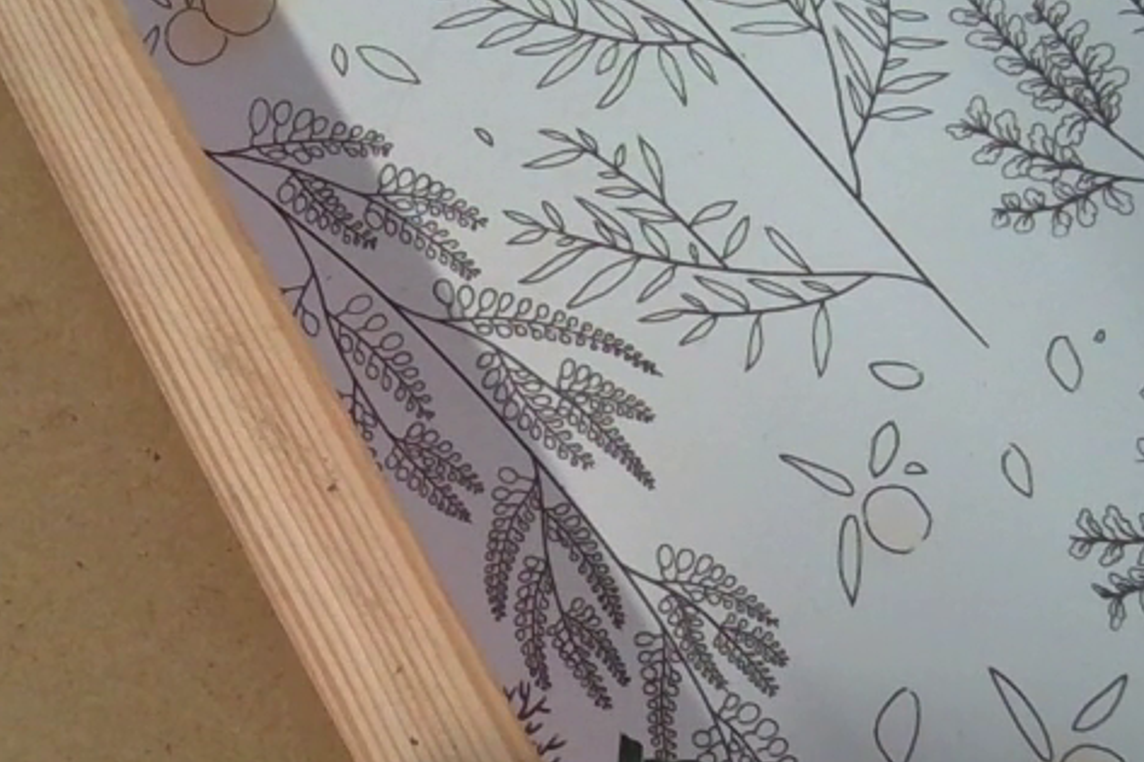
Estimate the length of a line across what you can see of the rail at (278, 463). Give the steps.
Physical size ~ 1.5 cm
Opposite edges: (217, 497), (349, 425)
Size in the image = sqrt((349 - 217)**2 + (497 - 425)**2) = 150 px
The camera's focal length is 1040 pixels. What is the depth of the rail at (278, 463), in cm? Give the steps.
Depth = focal length * physical size / size in the image = 1040 * 1.5 / 150 = 10.4 cm
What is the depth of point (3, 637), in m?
0.110
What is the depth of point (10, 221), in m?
0.119
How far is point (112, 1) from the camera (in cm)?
11.6
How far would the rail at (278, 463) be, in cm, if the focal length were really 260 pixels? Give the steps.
Depth = focal length * physical size / size in the image = 260 * 1.5 / 150 = 2.6 cm
